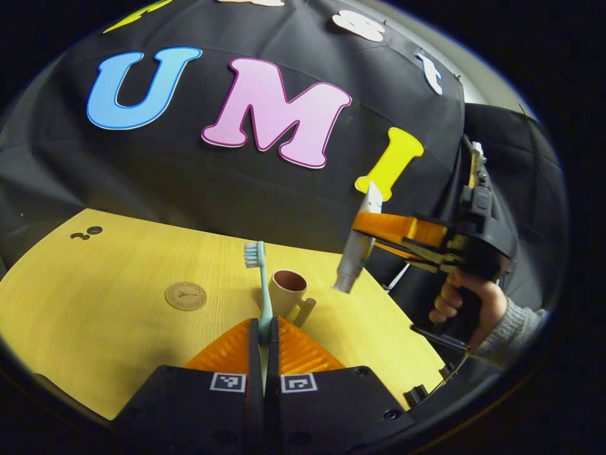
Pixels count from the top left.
### If you stretched a string from the cup seen at (289, 294) straight to the toothbrush seen at (266, 305), how long would it be, in meters? No need to be exact. Number only.
0.22

### If you stretched a string from the point at (156, 96) straight to the point at (395, 203), how long would it be, in meters? No need to be exact. Number only.
0.81

### If you stretched a string from the point at (190, 375) straight to the point at (413, 157), how long would it be, in meters? No need to be exact. Number only.
0.78

### If you stretched a string from the point at (271, 170) straight to the point at (174, 339), how long would it be, in meters? No need to be exact. Number only.
0.49

### Tell me the distance from the viewpoint to the cup seen at (289, 294). Use meters. No need to be exact. Number only.
0.35

### Need to know if the toothbrush seen at (266, 305) is further from the camera than the point at (395, 203). Reply YES or NO.
NO

